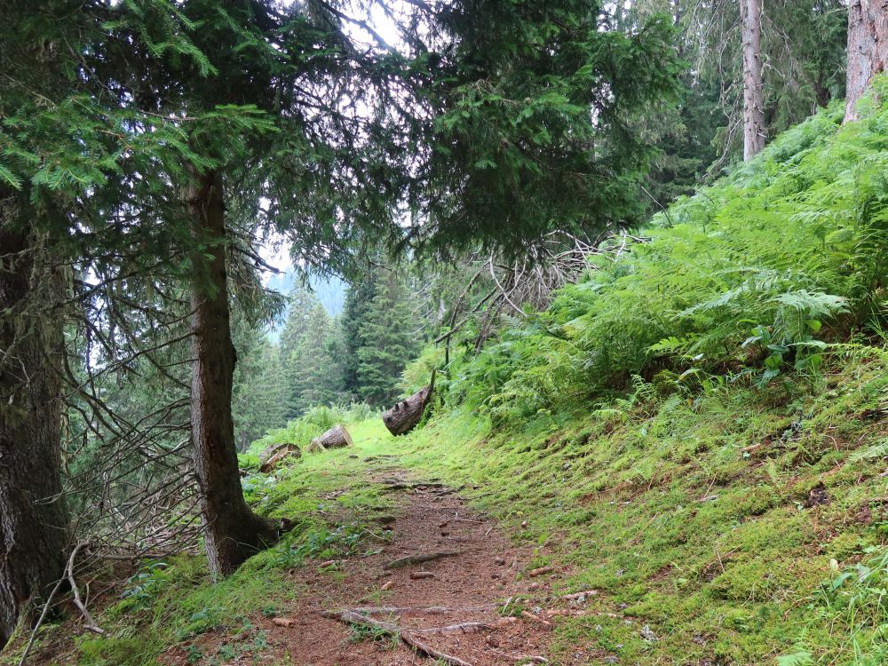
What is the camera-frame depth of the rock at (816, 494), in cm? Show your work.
Opposite edges: (803, 500), (829, 500)
True size parallel to the image plane ~ 12.5 cm
Apparent size = 829 - 803 = 26 px
Focal length ~ 530 px
Distance = focal length * true size / apparent size = 530 * 12.5 / 26 = 254.8 cm
